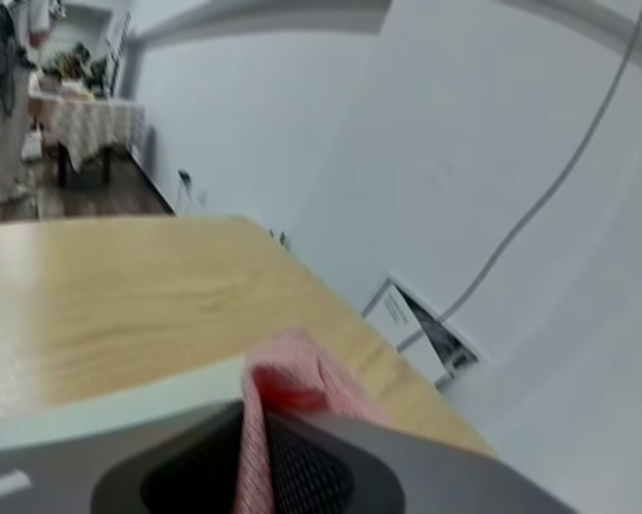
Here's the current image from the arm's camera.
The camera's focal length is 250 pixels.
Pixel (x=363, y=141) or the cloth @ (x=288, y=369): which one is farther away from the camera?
pixel (x=363, y=141)
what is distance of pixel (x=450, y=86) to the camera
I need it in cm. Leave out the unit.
53.1
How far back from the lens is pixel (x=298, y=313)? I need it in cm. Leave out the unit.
28.3
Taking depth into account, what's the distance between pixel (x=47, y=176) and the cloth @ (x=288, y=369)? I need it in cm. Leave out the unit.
275.1
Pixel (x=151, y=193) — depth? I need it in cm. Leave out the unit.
189.0
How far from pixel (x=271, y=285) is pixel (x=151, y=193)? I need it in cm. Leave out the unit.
222.4
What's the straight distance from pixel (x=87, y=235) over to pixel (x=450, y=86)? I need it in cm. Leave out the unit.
75.9
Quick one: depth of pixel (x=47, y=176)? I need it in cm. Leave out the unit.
135.0
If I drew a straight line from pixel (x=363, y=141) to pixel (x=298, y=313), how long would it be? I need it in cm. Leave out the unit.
57.5
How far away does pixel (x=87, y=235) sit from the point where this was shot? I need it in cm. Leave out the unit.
21.5
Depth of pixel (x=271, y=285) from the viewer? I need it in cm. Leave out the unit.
30.5
